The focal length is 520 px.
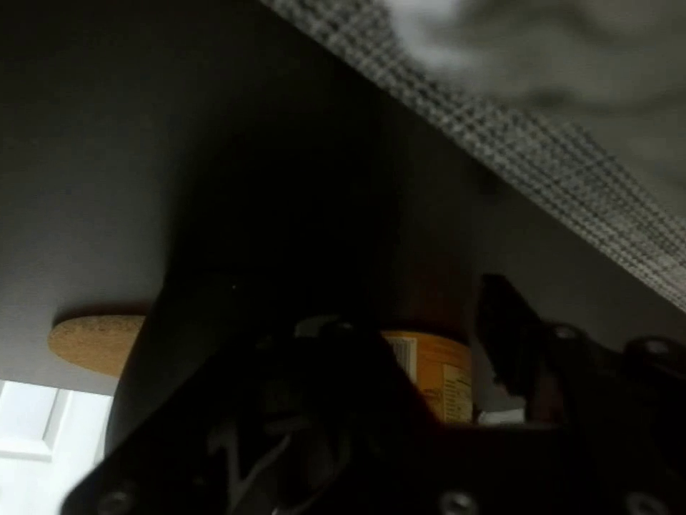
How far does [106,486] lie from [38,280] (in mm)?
199

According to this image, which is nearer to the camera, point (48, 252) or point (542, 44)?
point (542, 44)

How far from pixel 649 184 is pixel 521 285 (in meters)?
0.076

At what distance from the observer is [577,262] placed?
0.610 feet

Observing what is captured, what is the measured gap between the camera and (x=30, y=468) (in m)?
1.170

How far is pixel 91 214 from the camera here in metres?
0.178

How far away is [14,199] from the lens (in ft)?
0.564

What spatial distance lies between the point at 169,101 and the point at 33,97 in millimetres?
33

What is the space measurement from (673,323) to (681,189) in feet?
0.407

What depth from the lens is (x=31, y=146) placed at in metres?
0.143

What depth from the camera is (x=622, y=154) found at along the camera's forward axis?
127mm

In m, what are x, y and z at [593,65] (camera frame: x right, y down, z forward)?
(0.047, -0.036, 0.100)

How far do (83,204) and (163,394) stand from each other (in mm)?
74

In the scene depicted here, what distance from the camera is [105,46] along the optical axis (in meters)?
0.108

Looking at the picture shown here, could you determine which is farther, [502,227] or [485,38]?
[502,227]

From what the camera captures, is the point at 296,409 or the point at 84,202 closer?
the point at 296,409

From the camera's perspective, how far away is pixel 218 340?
19.6cm

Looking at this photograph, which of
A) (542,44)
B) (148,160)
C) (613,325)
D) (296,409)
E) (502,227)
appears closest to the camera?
(542,44)

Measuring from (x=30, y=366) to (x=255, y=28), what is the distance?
0.447 meters

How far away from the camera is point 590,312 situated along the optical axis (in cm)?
23.1

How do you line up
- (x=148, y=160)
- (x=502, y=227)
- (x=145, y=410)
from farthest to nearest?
1. (x=145, y=410)
2. (x=502, y=227)
3. (x=148, y=160)

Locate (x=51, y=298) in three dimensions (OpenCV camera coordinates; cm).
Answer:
(-15.1, 2.1, 26.7)

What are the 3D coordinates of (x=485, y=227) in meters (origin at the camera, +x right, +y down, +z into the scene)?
(0.045, -0.010, 0.166)
